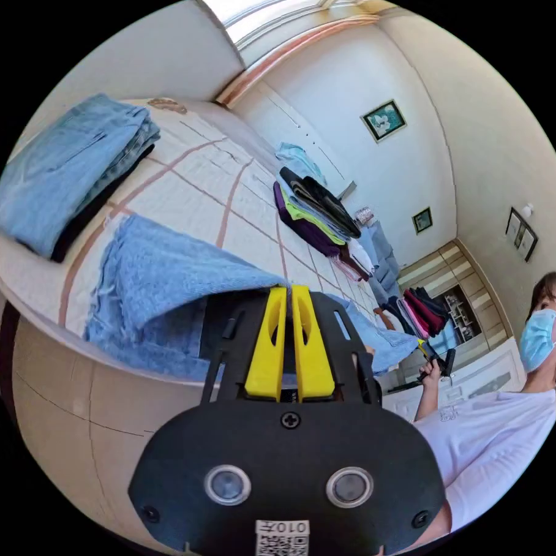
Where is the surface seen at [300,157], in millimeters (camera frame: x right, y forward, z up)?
(236, 1664, 1365)

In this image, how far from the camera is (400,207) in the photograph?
8.138 feet

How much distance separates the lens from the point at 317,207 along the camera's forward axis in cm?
61.8

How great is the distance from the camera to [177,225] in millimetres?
275

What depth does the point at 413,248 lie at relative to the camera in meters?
3.221

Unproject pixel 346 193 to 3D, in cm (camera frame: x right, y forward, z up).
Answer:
(105.1, 237.0, 133.1)

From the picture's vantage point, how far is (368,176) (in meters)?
2.132

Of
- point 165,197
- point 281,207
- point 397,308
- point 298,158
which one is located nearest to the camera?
point 165,197

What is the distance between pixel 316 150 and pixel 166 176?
228.9cm

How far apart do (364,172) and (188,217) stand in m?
2.730

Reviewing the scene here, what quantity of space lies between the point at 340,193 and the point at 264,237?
2450 mm

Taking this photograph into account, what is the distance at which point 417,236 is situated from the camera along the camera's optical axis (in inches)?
116.34

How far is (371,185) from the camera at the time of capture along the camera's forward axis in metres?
2.239

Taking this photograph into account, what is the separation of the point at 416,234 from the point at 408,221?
19.88 inches

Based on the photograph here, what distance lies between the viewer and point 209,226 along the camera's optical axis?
334mm

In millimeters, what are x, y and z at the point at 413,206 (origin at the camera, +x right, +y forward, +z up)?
(2473, 2436, 1372)

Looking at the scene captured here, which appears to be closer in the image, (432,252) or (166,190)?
(166,190)

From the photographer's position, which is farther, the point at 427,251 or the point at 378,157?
the point at 427,251

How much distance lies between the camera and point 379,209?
2559 millimetres

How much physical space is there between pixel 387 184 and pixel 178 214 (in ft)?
10.044

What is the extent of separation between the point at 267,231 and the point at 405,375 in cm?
454.1

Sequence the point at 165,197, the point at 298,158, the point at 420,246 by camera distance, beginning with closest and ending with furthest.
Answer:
1. the point at 165,197
2. the point at 298,158
3. the point at 420,246

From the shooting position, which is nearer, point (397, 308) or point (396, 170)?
point (397, 308)
